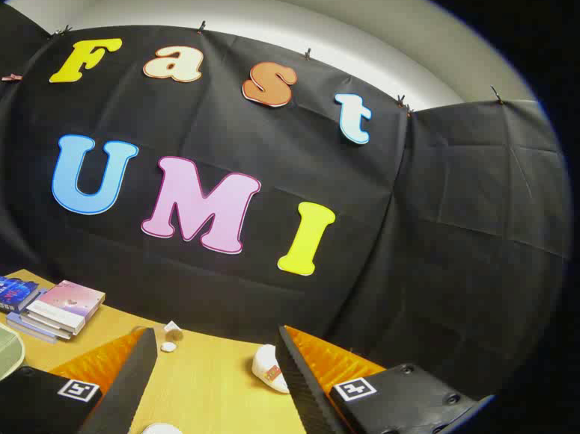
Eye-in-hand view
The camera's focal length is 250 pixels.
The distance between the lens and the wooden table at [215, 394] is 41.6 centimeters.
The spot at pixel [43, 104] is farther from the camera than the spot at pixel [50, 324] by 20.4 centimeters.
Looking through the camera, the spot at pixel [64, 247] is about 62.6 centimeters away.
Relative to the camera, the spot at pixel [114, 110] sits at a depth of 65.1 centimeters.
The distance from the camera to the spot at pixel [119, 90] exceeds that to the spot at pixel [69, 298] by 20.8 centimeters.
